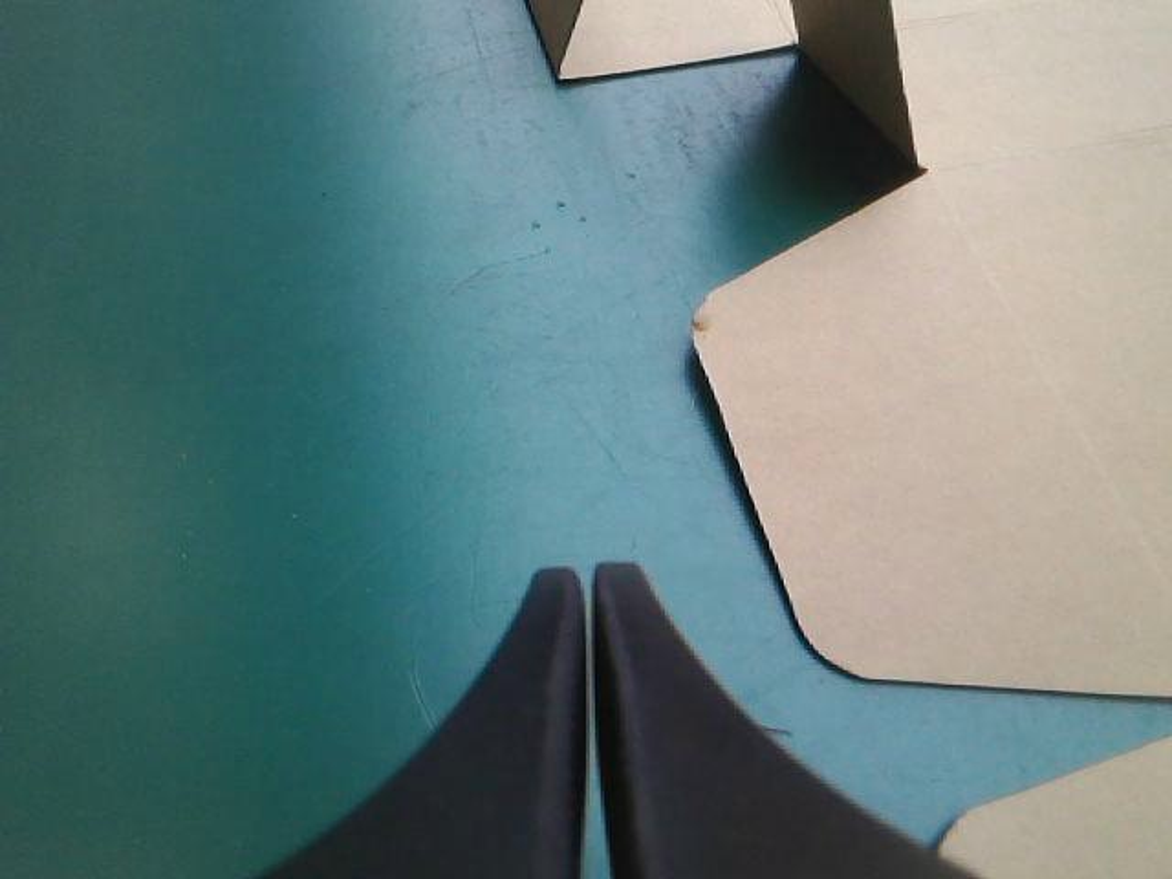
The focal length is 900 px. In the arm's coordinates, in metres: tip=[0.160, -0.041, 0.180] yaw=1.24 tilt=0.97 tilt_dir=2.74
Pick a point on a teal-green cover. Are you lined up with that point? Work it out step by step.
Teal-green cover: pixel (275, 367)
Going straight down, the gripper lands at: (545, 810)
Error right in the picture: about -0.085 m
Error up in the picture: about 0.131 m
Picture right, in the arm's axes = (cos(yaw), sin(yaw)) = (cos(1.24), sin(1.24)) = (0.325, 0.946)
Picture up, in the arm's axes = (-sin(yaw), cos(yaw)) = (-0.946, 0.325)
Move = error right * picture right + error up * picture up = -0.085 * (0.325, 0.946) + 0.131 * (-0.946, 0.325) = (-0.152, -0.038) m
Target = tip + move = (0.160, -0.041) + (-0.152, -0.038) = (0.008, -0.079) m
Length of the move = sqrt((-0.152)^2 + (-0.038)^2) = 0.157 m
Lined up (within 0.02 m)? 0.157 >= 0.02, so no
